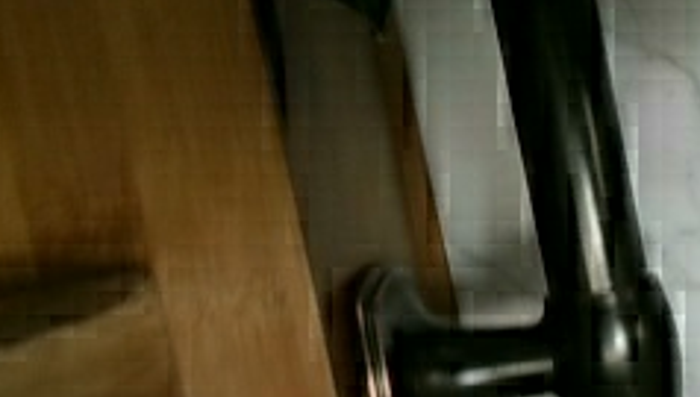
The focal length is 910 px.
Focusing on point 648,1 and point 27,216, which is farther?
point 648,1

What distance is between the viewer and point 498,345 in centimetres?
19.0

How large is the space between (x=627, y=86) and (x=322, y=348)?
146 millimetres

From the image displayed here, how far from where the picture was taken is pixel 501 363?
18.9 centimetres

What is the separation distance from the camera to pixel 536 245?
268 millimetres

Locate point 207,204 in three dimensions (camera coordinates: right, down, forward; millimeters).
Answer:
(-24, 1, 156)

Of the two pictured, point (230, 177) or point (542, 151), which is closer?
point (230, 177)

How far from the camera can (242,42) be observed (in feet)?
0.500

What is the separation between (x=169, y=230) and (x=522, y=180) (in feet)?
0.448

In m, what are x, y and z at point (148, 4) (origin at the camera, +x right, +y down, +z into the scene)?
(-0.033, -0.032, 0.156)

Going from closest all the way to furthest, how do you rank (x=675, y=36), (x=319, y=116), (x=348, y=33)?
(x=319, y=116)
(x=348, y=33)
(x=675, y=36)

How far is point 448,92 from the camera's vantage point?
27.0 cm

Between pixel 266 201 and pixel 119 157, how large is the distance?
27mm

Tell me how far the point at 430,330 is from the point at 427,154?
89 mm

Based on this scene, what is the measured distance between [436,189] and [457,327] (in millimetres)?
81

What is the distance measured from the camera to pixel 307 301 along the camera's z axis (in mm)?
153

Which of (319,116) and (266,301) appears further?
(319,116)

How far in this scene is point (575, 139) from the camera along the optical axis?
18.3 cm

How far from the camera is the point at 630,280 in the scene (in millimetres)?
183

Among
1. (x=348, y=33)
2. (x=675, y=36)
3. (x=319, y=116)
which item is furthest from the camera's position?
(x=675, y=36)

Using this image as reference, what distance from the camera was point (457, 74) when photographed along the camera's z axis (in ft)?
0.882

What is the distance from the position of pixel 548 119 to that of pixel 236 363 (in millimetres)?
79

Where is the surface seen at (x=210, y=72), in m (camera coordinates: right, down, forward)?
(-0.023, -0.021, 0.154)
